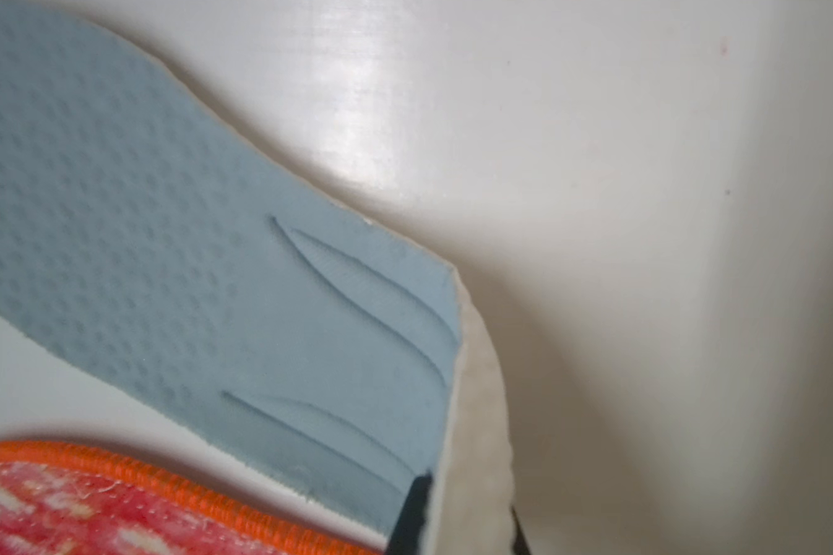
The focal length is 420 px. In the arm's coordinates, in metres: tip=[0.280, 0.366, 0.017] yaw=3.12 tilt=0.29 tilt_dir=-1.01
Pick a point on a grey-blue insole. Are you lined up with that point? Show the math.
Grey-blue insole: pixel (106, 213)
Where the gripper would land: (459, 479)
Error right in the image ≈ -0.088 m
Error up in the image ≈ 0.058 m
Image right, in the arm's axes = (cos(yaw), sin(yaw)) = (cos(3.12), sin(3.12)) = (-1.000, 0.022)
Image up, in the arm's axes = (-sin(yaw), cos(yaw)) = (-0.022, -1.000)
Move = error right · image right + error up · image up = -0.088 · (-1.000, 0.022) + 0.058 · (-0.022, -1.000) = (0.087, -0.060) m
Target = tip + move = (0.280, 0.366) + (0.087, -0.060) = (0.367, 0.306) m
Distance to move = √(0.087² + (-0.060)²) = 0.106 m
Lined up (within 0.02 m)? 0.106 ≥ 0.02, so no
